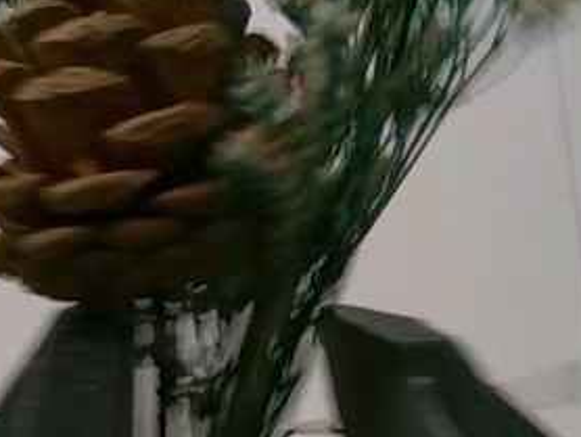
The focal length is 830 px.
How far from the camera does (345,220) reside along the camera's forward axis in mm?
100

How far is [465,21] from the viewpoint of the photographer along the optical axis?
0.342 ft

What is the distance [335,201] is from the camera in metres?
0.098

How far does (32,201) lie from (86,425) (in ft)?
0.092

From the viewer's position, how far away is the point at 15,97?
88mm

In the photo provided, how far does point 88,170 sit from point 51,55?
14 millimetres

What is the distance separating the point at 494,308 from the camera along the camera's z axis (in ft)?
2.242

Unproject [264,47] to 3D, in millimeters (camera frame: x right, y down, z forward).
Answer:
(-3, -20, 96)

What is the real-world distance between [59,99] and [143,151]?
1.1 centimetres

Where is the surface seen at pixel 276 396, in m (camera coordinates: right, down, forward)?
(-0.002, 0.021, 0.098)

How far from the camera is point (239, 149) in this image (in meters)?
0.088

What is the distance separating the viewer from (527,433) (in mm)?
76

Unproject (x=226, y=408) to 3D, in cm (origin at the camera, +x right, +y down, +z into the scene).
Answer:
(-0.7, 2.1, 9.3)

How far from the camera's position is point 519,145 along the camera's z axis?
66.4cm

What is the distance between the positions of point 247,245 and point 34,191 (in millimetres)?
24

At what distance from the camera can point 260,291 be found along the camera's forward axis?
0.304 feet

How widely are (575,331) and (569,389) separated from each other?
0.047m

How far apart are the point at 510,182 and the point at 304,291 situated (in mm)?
598
